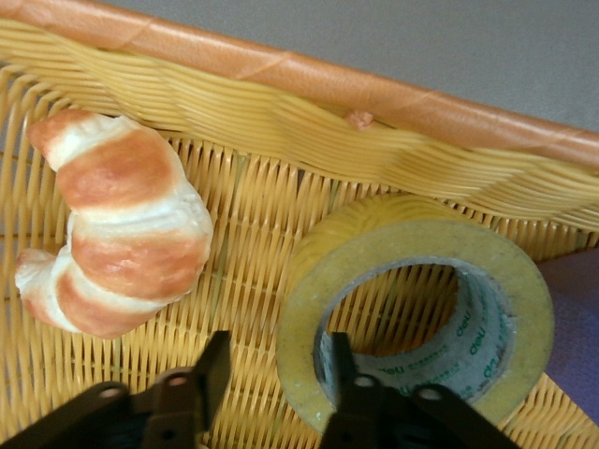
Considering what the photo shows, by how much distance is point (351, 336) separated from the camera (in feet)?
0.666

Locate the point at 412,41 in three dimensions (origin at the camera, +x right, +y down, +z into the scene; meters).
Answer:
(0.050, -0.085, 0.164)

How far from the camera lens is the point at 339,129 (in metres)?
0.128

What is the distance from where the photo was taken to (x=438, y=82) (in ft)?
0.556

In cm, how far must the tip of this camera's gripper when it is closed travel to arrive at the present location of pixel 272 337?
3.7

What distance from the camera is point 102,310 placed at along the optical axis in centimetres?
14.6

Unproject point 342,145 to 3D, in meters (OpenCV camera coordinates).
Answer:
(0.015, -0.032, 0.141)

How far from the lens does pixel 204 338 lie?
19.9cm

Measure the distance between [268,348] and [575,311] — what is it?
0.488 ft

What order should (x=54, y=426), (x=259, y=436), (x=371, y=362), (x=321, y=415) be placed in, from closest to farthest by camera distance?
(x=54, y=426)
(x=321, y=415)
(x=371, y=362)
(x=259, y=436)

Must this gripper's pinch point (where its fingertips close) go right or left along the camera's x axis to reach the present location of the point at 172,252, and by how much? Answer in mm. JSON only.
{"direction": "left", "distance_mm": 40}

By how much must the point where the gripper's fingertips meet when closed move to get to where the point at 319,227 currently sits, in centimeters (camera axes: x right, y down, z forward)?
(1.8, -6.3, 0.8)

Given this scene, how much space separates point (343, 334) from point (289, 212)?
0.209 ft

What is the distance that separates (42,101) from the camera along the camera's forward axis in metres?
0.150

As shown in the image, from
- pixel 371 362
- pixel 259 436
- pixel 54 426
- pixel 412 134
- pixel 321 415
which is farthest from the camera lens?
pixel 259 436

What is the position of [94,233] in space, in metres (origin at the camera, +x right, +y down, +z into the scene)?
(-0.077, 0.002, 0.133)

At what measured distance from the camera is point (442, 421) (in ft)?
0.317

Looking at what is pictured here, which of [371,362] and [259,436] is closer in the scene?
[371,362]

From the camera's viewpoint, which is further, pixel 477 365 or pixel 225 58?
pixel 477 365

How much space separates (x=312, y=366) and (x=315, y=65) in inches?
4.48

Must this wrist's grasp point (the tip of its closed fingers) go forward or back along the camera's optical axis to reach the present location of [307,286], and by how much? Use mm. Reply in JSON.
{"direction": "back", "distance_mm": 24}

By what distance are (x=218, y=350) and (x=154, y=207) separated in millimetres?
61

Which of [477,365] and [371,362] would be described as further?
[371,362]

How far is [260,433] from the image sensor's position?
21.8 centimetres

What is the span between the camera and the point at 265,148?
164 millimetres

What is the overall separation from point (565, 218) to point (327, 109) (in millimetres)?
132

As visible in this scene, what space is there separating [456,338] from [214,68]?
0.167 metres
